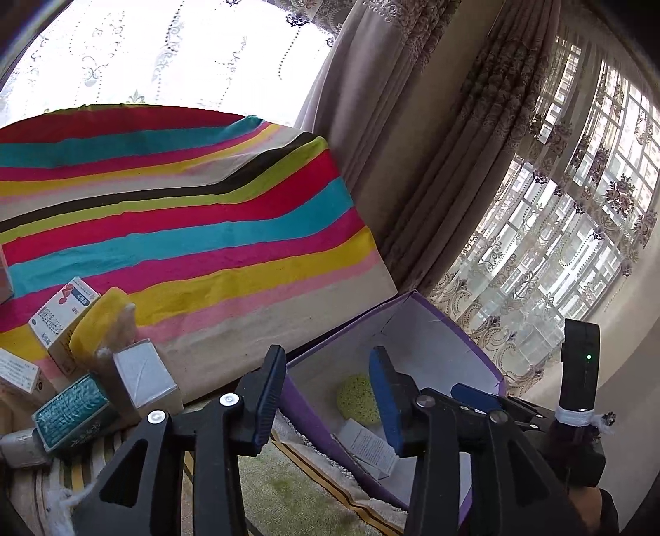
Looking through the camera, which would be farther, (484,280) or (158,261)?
(484,280)

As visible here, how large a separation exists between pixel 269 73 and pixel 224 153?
11.56 inches

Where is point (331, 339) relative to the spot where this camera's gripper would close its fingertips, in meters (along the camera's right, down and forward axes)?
(0.006, 0.023, 0.135)

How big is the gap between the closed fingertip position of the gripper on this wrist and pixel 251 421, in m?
0.07

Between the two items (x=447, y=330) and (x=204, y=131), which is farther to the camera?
(x=204, y=131)

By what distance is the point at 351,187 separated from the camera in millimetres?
711

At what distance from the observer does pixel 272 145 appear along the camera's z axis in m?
0.48

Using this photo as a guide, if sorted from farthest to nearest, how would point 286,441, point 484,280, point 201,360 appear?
point 484,280, point 201,360, point 286,441

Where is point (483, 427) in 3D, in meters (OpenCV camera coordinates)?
(0.052, 0.047, 0.062)

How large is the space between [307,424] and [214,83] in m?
0.73

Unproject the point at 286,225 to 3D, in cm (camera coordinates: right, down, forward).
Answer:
(-6.8, -10.3, 42.7)

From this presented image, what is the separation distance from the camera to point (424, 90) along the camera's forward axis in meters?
0.57

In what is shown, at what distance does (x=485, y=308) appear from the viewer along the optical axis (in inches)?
36.51

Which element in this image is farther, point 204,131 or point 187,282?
point 204,131

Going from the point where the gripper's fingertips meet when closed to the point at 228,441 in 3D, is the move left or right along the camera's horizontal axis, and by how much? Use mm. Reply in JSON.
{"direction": "left", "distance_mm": 28}

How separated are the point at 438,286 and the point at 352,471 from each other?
41.97 inches

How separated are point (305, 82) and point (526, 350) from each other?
132.0cm

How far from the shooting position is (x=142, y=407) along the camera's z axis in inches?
4.24

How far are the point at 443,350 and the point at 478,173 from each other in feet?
2.26

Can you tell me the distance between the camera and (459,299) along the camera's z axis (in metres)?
1.03

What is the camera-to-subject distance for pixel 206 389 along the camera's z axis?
0.17 m

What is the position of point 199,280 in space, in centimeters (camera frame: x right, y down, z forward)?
(-13.7, -0.5, 25.3)

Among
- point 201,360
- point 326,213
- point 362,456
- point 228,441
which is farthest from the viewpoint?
point 326,213

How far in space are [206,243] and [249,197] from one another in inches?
7.16

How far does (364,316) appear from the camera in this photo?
0.32 m

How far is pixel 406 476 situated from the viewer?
0.840 ft

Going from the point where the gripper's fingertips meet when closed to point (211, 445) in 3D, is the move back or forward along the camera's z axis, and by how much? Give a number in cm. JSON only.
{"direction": "back", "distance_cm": 7.5}
